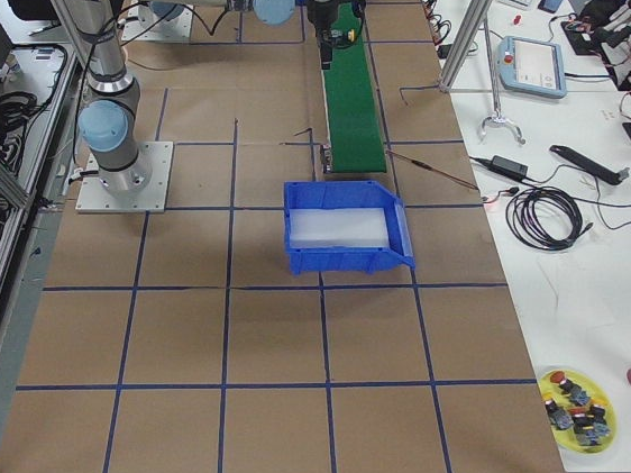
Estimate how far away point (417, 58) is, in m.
1.489
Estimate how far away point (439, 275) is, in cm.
107.0
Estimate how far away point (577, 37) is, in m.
1.616
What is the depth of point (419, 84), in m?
1.413
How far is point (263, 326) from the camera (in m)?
1.013
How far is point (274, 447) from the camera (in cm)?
88.1
